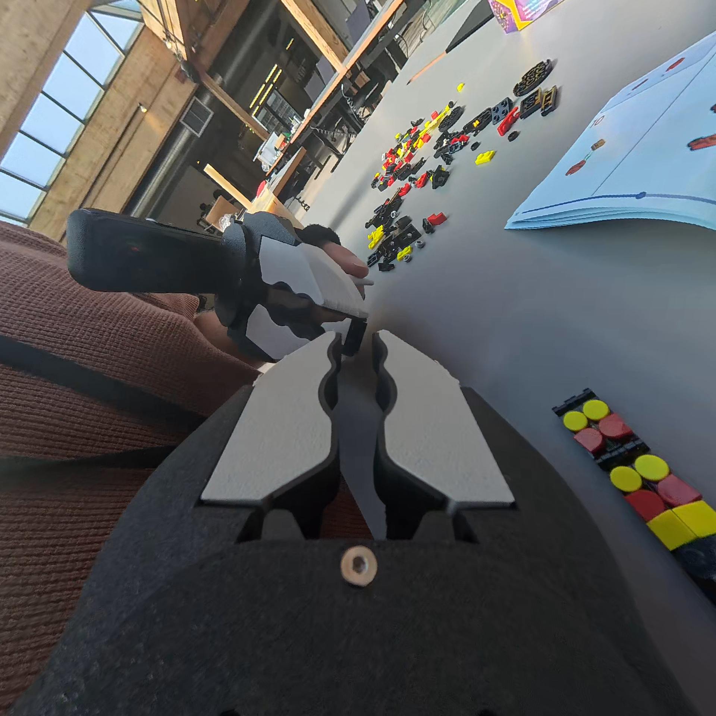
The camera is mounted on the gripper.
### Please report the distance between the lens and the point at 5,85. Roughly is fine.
Estimated at 285 cm.

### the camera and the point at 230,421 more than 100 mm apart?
No

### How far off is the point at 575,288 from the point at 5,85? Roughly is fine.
Approximately 507 cm.

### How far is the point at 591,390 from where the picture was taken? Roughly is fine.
Approximately 12 cm.

